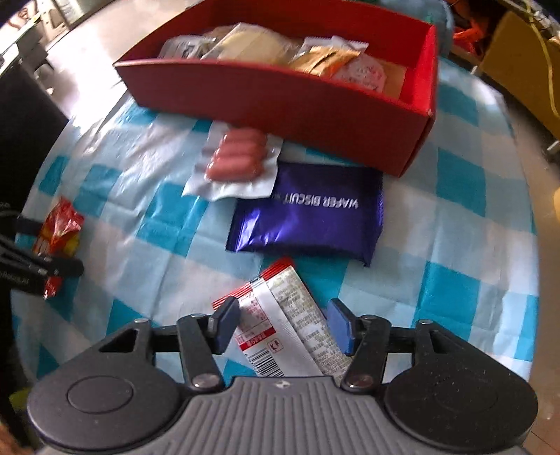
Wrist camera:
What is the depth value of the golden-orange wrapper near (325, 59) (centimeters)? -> 18.1 centimeters.
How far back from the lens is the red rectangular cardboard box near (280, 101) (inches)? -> 6.3 inches.
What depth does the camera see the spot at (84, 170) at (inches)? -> 8.8 inches.
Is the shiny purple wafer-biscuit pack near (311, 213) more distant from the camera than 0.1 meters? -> Yes.
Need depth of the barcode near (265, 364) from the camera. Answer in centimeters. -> 15.5 centimeters.
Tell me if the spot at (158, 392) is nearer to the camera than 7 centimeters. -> Yes.
